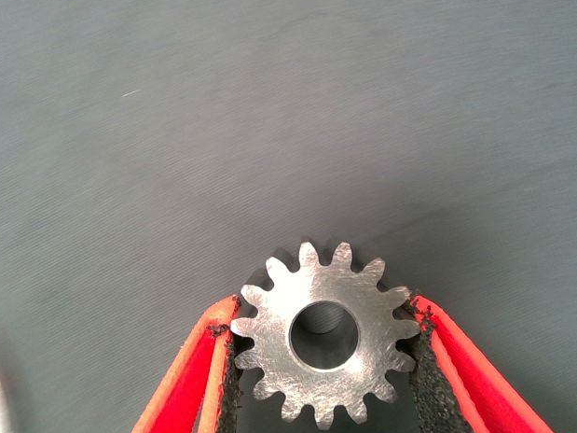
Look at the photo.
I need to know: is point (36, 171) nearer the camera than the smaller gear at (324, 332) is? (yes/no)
No.
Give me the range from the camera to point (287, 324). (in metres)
0.078
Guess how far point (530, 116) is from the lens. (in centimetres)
10.4
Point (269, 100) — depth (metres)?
0.108
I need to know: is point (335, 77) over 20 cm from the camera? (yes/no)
No.
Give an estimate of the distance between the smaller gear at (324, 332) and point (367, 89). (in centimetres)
7.1
